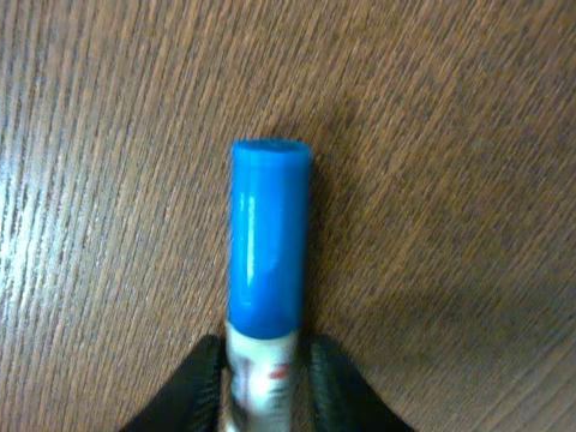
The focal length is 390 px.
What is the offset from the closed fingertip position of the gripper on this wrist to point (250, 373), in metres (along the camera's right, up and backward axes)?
(-0.003, 0.000, 0.012)

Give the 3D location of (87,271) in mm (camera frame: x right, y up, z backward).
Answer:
(-49, -14, -92)

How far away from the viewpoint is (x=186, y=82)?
3.07 inches

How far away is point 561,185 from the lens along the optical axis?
86mm

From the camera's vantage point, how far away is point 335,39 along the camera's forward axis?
76 mm

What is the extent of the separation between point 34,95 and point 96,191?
23mm

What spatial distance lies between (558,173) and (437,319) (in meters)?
0.042

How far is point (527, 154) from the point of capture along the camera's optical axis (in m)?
0.084

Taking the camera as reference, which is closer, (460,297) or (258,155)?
(258,155)

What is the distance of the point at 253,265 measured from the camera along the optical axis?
0.076 meters

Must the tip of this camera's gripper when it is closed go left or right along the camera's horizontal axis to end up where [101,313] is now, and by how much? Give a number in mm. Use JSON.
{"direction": "left", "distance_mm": 42}

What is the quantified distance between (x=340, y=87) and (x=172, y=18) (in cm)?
3.5

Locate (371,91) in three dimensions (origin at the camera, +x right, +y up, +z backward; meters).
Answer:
(0.017, 0.025, -0.079)

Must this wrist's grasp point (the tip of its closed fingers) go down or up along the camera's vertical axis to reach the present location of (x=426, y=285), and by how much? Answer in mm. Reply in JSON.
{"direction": "up", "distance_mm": 18}

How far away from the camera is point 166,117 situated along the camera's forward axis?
80 millimetres

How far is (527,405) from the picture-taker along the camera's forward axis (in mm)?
108

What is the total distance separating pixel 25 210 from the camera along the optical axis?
0.283 ft

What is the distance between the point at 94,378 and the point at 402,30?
11.3 cm

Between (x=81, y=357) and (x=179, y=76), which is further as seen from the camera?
(x=81, y=357)

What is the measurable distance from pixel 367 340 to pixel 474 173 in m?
0.047

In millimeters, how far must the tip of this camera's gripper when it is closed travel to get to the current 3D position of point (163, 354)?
28

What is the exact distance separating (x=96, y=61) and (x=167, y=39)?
0.050 feet

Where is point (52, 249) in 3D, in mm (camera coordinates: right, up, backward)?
(-56, -8, -90)

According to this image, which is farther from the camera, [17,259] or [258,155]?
[17,259]

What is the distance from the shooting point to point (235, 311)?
81mm
